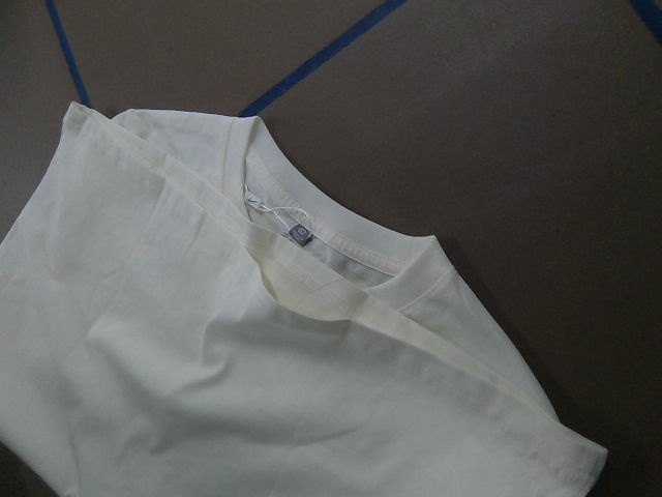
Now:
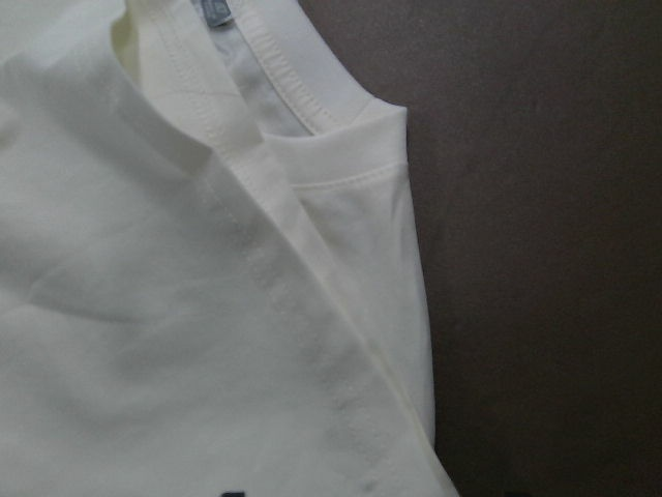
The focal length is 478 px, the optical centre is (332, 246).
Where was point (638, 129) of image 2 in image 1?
[510, 311]
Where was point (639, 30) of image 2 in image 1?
[511, 244]
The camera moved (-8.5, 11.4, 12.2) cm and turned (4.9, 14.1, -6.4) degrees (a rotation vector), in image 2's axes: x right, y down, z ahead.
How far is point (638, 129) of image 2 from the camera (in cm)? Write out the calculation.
Match in image 1: (510, 311)
Lens distortion: small
With the camera's turn undone = (510, 311) rotated by (-4.9, -14.1, 6.4) degrees = (377, 361)
Shift in x = 377 − 638 = -261 px
Pixels from centre = 377 − 332 = 45 px
Depth = (focal length × move right − pixels from centre × move ahead) ÷ shift = (478 × (-8.5) − 45 × 12.2) ÷ (-261) = (-4063 − 549) ÷ (-261) = -4612 ÷ (-261) = 17.7 cm
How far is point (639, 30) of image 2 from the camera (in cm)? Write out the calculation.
Match in image 1: (511, 244)
Lens distortion: small
With the camera's turn undone = (511, 244) rotated by (-4.9, -14.1, 6.4) degrees = (383, 297)
Shift in y = 297 − 30 = 267 px
Pixels from centre = 297 − 246 = 51 px
Depth = (focal length × move down − pixels from centre × move ahead) ÷ shift = (478 × 11.4 − 51 × 12.2) ÷ 267 = (5449.2 − 622.2) ÷ 267 = 4827 ÷ 267 = 18.1 cm
